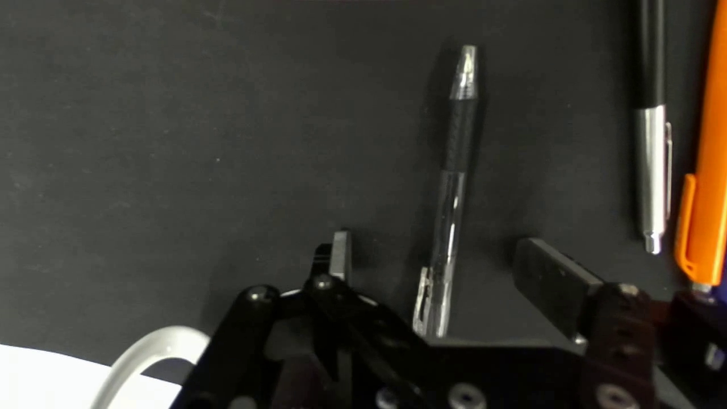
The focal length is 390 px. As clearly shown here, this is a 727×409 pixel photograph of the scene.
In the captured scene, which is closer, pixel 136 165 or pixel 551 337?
pixel 136 165

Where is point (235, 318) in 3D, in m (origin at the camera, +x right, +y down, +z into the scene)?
(-0.032, 0.031, 0.103)

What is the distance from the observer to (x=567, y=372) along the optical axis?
0.267 feet

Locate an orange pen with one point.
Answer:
[713,170]

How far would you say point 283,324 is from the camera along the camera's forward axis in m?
0.106

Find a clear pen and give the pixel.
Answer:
(451, 193)

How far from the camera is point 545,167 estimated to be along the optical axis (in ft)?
0.463

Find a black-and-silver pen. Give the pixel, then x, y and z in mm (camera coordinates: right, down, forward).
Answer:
(652,154), at (98, -17, 129)

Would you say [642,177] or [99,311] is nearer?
[642,177]

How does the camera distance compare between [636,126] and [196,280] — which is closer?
[636,126]

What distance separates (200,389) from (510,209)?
0.120 meters

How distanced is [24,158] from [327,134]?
0.120 m

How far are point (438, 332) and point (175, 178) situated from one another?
4.99 inches

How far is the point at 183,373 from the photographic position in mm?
207

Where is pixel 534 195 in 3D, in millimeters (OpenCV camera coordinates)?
(67, -3, 146)

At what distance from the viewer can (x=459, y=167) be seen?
14.1 centimetres

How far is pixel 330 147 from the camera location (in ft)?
0.469

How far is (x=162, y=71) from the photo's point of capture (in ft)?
0.440

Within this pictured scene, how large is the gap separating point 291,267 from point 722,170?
159mm

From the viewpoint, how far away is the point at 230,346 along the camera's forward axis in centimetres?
9.2
